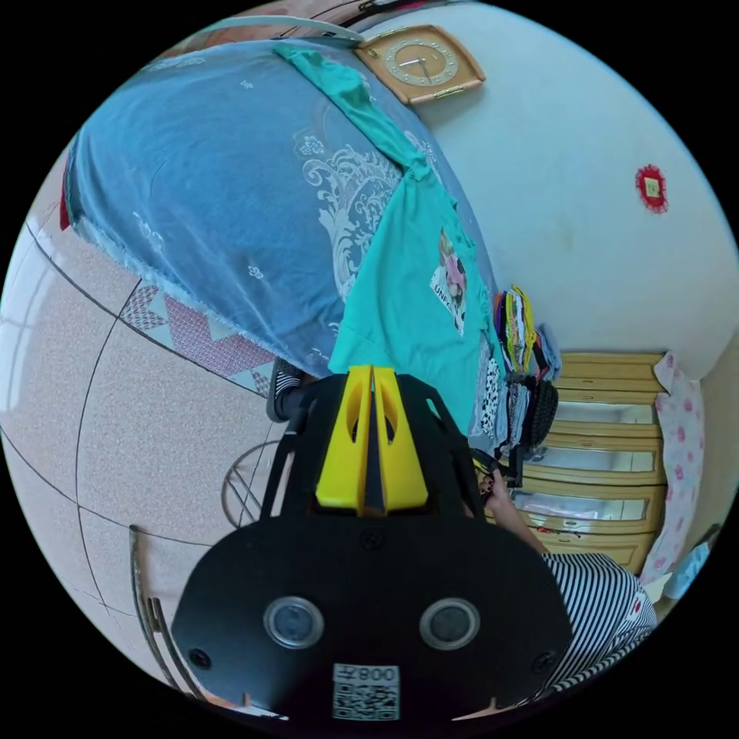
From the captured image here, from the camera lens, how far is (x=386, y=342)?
0.56 m

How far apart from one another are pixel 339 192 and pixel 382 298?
1.013 ft

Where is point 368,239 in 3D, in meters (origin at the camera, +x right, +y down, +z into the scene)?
(-0.009, -0.377, 0.529)

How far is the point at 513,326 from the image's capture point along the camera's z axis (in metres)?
1.57

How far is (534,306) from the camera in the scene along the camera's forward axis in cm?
189.7

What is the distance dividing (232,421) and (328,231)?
1088mm

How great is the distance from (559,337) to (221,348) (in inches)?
130.47

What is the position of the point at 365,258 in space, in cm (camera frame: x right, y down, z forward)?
(-1.6, -30.1, 50.8)

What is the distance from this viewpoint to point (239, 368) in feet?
3.52

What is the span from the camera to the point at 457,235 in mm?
1035

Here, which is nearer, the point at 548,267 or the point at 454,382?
the point at 454,382

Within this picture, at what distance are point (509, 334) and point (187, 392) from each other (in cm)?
225.2

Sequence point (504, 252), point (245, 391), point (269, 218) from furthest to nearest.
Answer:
point (504, 252) → point (245, 391) → point (269, 218)

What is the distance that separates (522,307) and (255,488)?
7.902 ft

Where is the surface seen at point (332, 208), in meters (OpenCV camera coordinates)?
(-0.092, -0.397, 0.422)

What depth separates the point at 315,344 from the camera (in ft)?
2.16

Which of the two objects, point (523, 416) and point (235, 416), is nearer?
point (235, 416)

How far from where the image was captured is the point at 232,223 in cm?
27.6

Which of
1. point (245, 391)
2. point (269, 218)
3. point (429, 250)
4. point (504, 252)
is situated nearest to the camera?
point (269, 218)

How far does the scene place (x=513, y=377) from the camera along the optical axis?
1984 mm

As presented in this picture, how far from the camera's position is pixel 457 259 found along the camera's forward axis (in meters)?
1.03

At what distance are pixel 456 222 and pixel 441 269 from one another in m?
0.52

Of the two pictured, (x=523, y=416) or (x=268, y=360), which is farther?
(x=523, y=416)
